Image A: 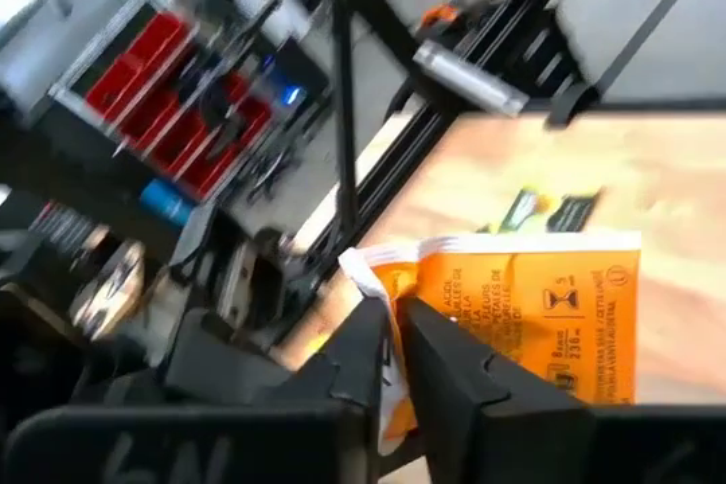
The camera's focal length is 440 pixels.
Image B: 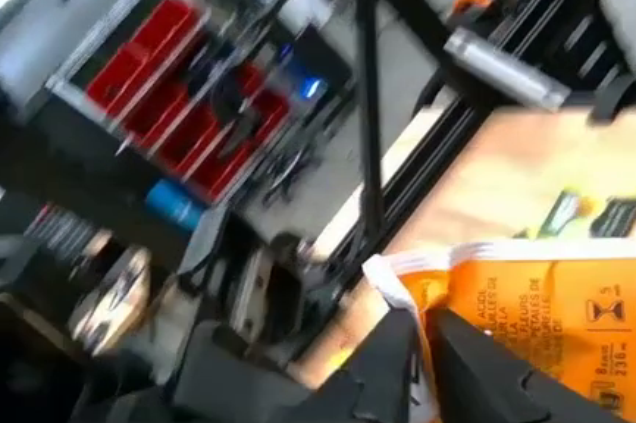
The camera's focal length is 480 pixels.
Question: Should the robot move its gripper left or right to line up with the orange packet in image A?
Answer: right

